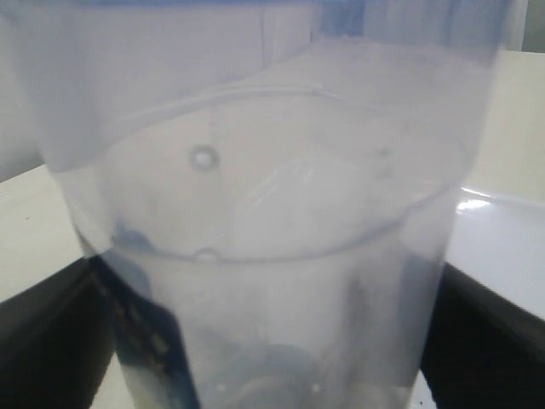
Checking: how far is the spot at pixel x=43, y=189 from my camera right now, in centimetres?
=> approx. 33.7 cm
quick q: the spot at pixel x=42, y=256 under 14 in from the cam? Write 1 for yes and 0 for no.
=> 1
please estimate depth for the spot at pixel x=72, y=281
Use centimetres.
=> approx. 8.4 cm
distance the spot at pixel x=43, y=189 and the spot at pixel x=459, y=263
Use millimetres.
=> approx. 306 mm
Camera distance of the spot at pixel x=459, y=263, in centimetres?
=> approx. 23.4 cm
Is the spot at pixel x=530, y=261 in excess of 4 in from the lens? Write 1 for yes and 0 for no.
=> 1
